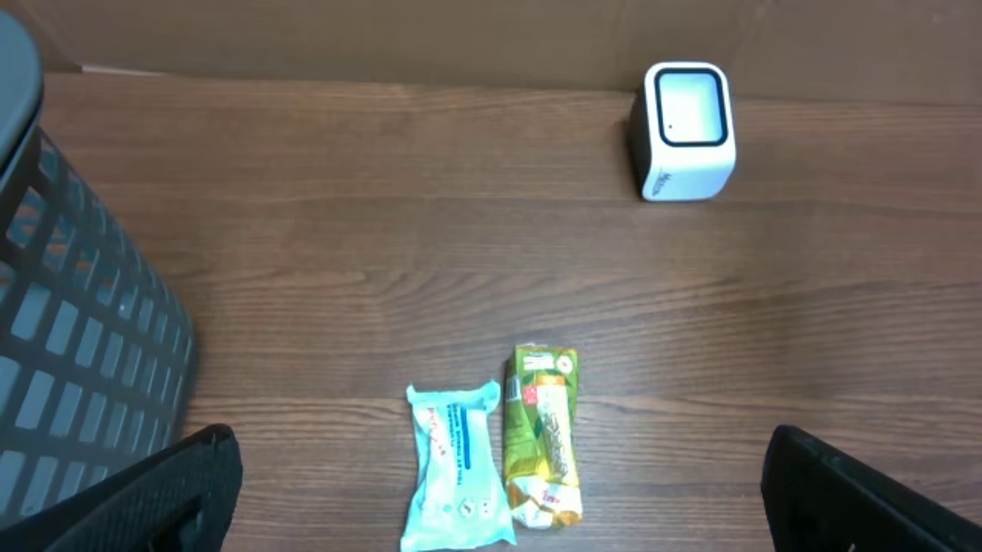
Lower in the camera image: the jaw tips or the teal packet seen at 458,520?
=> the teal packet seen at 458,520
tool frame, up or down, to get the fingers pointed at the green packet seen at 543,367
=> down
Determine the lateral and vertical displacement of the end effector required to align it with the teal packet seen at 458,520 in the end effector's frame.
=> 2.6 centimetres left, 25.0 centimetres down
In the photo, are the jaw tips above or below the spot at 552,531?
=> above
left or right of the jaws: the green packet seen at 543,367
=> right
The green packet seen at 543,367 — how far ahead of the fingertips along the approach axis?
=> about 25.6 centimetres
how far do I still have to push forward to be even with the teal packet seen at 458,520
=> about 17.9 centimetres
